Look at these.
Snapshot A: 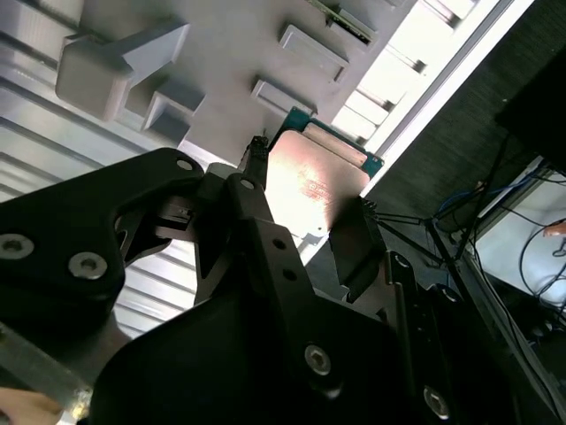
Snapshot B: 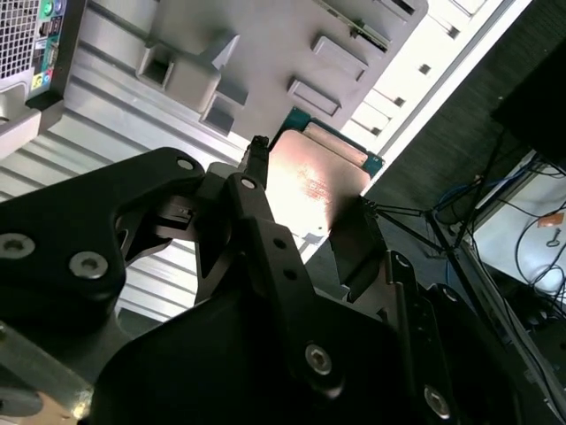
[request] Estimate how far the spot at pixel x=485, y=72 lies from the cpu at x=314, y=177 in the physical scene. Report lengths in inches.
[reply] About 49.6 inches, straight-line.
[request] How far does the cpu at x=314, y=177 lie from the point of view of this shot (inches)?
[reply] That's 5.7 inches.
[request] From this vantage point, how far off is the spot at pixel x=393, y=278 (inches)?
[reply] Its depth is about 4.1 inches.
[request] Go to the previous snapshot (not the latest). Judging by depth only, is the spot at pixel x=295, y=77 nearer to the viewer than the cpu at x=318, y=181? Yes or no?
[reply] no
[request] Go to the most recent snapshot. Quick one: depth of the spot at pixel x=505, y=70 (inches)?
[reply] The depth is 44.2 inches.
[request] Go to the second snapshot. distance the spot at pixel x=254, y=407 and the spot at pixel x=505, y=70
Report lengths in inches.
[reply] It comes to 54.3 inches.
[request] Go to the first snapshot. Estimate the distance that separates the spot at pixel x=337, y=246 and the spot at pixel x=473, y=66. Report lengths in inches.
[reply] 9.5 inches
